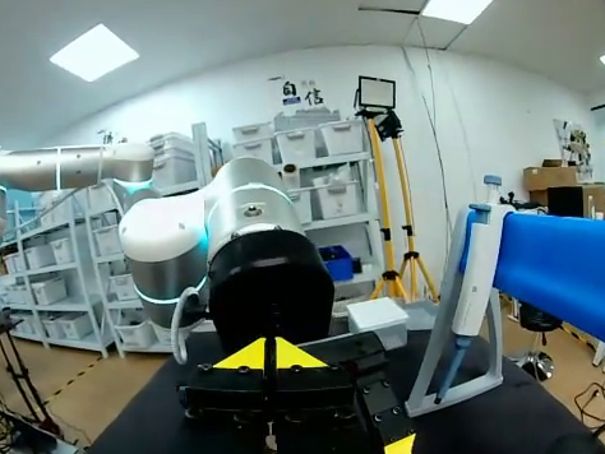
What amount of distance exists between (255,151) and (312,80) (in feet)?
3.348

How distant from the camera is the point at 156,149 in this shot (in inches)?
69.55

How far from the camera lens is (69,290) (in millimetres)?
2280

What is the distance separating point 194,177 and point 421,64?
2.551m

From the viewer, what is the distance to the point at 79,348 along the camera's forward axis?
6.385 feet

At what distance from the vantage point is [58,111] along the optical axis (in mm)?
1830

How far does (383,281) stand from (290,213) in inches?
64.19

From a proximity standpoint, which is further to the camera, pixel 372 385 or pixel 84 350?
pixel 84 350

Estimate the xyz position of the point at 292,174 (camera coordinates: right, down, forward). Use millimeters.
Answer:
(-56, -326, 1637)

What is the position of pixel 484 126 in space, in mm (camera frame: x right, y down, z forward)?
(2038, -1120, 2333)

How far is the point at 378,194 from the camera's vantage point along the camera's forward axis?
1.723 meters

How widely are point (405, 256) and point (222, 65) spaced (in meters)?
2.408

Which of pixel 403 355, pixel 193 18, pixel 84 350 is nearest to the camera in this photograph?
pixel 403 355

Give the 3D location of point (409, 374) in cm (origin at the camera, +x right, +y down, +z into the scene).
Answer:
(18.8, 24.3, 38.1)

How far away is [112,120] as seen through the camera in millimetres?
2251

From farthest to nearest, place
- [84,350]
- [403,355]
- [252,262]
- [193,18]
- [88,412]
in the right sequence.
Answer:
[84,350], [193,18], [88,412], [403,355], [252,262]

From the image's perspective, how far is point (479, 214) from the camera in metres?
0.197

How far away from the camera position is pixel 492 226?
18.9 centimetres

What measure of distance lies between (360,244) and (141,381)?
2.152m

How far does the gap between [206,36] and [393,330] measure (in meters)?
2.410

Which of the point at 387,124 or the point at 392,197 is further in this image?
the point at 392,197

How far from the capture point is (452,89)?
230.7 cm

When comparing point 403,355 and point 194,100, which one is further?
point 194,100
